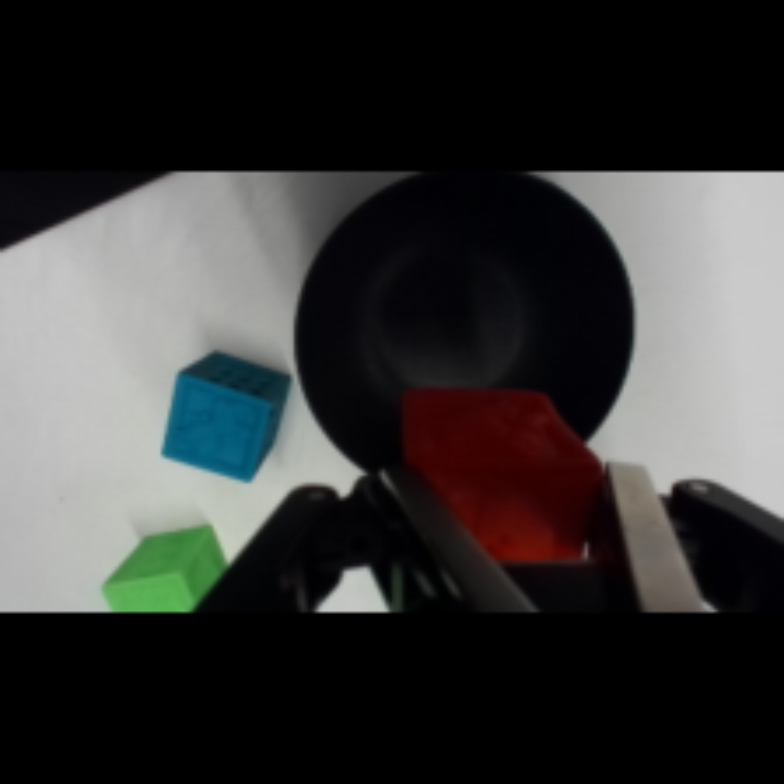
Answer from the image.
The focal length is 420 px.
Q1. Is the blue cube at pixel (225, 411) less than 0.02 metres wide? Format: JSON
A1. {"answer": false}

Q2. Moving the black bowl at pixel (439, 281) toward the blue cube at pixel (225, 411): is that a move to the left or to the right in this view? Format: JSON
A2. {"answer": "left"}

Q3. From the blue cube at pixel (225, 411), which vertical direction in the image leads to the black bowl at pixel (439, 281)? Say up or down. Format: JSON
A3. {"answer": "up"}

